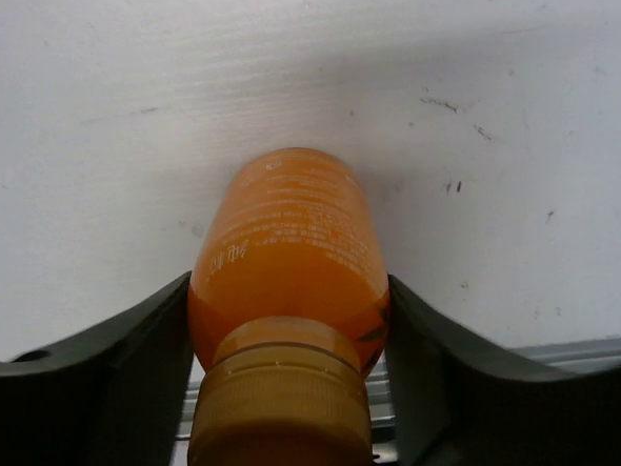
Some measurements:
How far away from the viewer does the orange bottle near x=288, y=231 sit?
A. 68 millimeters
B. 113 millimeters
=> B
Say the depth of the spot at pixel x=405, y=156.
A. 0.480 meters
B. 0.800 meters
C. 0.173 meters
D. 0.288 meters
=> C
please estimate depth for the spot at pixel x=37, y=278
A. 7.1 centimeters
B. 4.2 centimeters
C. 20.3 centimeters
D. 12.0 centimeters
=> C
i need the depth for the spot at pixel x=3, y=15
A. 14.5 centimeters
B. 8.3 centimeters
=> A
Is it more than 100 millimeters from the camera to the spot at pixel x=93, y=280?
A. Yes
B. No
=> A
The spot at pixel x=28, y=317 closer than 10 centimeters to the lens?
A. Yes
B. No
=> B
